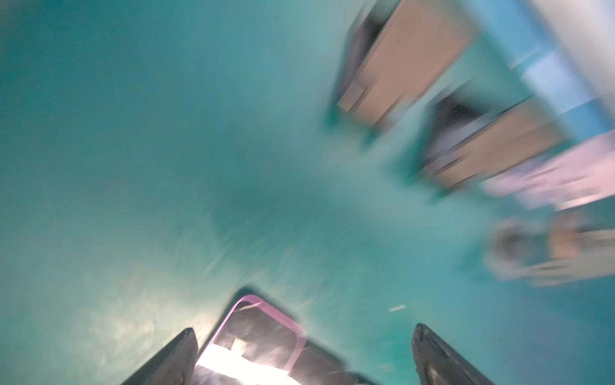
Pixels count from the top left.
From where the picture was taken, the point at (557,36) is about 33.2 centimetres away.
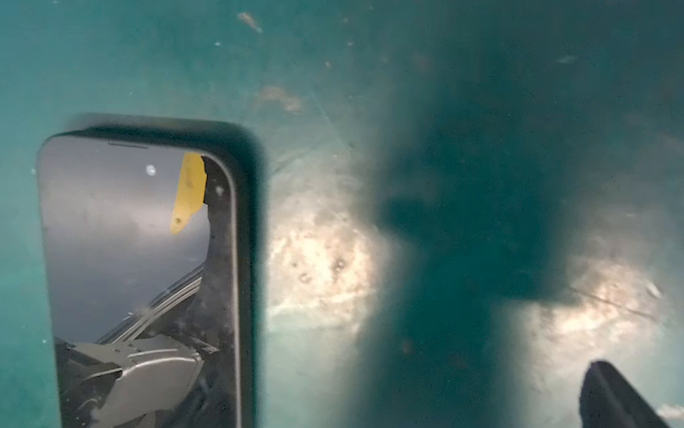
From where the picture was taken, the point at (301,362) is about 16.3 centimetres away.
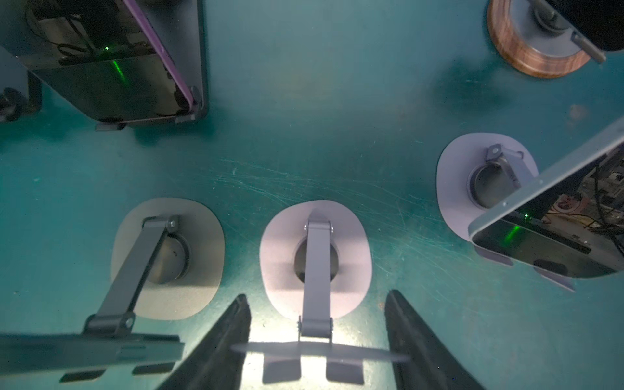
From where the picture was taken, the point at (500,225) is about 11.6 centimetres away.
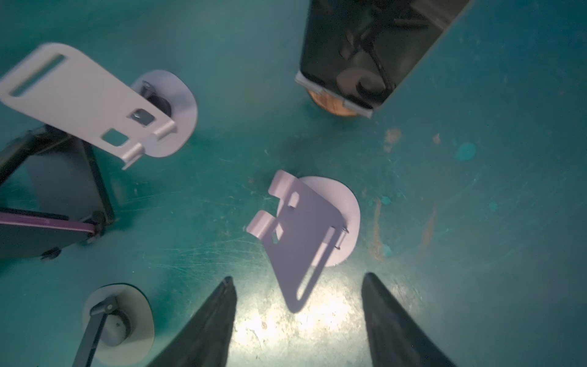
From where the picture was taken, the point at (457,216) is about 19.6 centimetres away.
